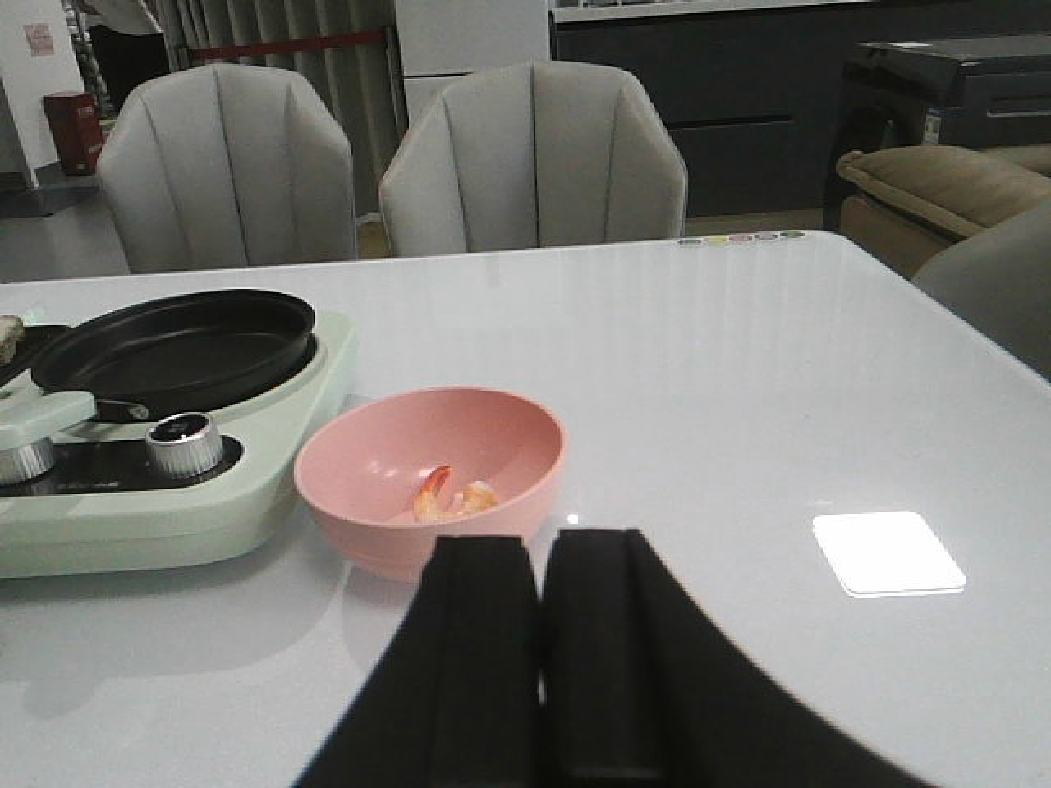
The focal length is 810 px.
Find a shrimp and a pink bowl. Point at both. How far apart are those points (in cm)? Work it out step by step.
Shrimp: at (477, 496), depth ≈ 42.9 cm
Pink bowl: at (363, 467), depth ≈ 43.5 cm
Offset across the image ≈ 6.3 cm
Depth offset = 43.5 − 42.9 = 0.6 cm
Distance = √(offset across the image² + depth offset²) = √(6.3² + 0.6²) = 6.3 cm
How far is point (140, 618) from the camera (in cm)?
38.8
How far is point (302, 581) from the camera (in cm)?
40.3
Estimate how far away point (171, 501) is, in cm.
36.8
